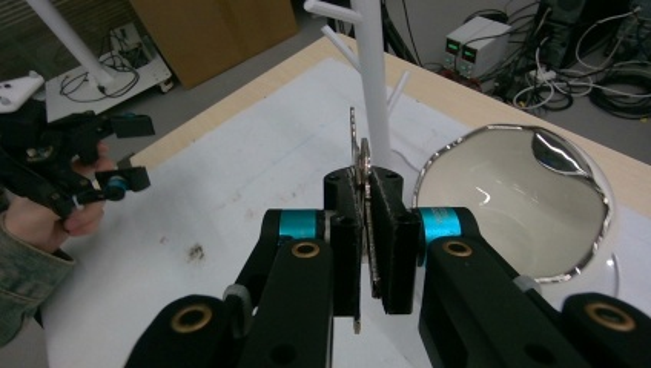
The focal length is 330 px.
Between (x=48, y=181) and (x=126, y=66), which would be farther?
(x=126, y=66)

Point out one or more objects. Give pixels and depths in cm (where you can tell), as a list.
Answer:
- pole [372, 85]: 27.7 cm
- thin metal chain [366, 161]
- bowl [508, 207]: 29.6 cm

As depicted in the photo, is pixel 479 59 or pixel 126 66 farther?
pixel 126 66

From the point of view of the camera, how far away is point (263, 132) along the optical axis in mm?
476

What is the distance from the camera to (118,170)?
0.973 feet

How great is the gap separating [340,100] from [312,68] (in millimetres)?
104

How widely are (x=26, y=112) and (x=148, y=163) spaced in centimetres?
21.5

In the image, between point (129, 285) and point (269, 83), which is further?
point (269, 83)

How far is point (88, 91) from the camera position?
1.90 m

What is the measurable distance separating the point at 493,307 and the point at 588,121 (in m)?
1.48

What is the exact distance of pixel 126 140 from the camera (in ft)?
5.63

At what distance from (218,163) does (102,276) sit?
0.625 ft

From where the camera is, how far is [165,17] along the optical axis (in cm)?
161.8

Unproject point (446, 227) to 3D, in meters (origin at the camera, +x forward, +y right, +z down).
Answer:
(0.082, 0.030, 0.011)

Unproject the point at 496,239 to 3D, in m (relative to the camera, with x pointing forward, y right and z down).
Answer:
(0.294, 0.152, 0.050)

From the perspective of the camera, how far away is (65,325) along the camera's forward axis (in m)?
0.35

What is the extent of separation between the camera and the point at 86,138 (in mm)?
334

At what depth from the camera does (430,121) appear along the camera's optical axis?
0.42 metres
